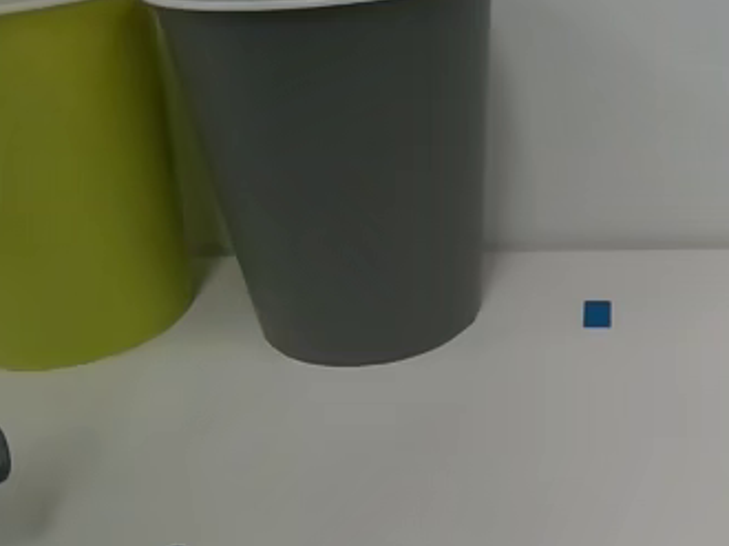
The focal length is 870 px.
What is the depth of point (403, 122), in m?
0.480
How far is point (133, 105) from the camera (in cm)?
56.6
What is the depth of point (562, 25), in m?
0.603
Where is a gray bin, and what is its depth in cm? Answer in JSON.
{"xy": [358, 155], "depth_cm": 48.5}
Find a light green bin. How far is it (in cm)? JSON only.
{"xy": [62, 180], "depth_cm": 54.8}
